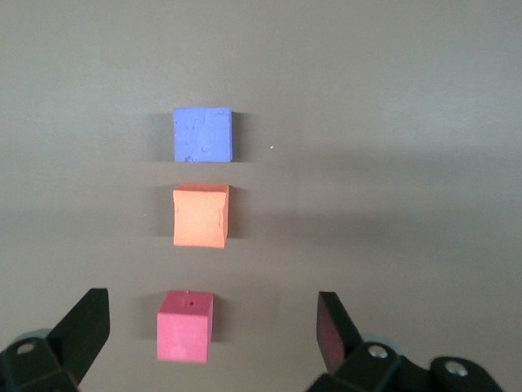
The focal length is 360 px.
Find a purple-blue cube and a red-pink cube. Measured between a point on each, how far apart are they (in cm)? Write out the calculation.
Purple-blue cube: at (203, 135), depth ≈ 38.4 cm
Red-pink cube: at (185, 326), depth ≈ 41.6 cm
Gap in the image plane ≈ 22.3 cm
Depth gap = 41.6 - 38.4 = 3.2 cm
Straight-line distance = √(gap in the image plane² + depth gap²) = √(22.3² + 3.2²) = 22.5 cm
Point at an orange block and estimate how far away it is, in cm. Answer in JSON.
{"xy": [201, 216], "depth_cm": 39.7}
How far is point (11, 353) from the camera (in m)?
0.103
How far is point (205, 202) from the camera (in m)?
0.396
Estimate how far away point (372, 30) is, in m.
0.419
